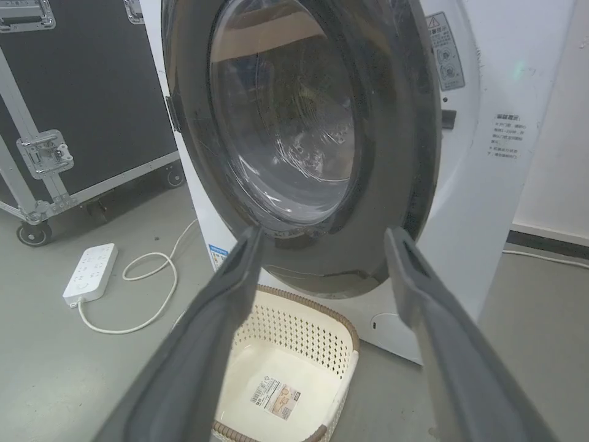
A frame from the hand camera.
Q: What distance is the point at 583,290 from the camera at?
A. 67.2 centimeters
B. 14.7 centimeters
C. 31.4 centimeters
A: A
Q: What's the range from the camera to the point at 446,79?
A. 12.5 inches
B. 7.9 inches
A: A
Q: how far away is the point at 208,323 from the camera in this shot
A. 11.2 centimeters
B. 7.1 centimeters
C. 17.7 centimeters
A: B
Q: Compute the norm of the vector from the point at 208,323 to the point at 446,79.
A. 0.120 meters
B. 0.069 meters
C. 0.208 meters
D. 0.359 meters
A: D
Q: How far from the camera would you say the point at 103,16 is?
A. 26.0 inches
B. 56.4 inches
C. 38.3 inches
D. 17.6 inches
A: C
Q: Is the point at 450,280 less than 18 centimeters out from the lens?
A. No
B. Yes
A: A
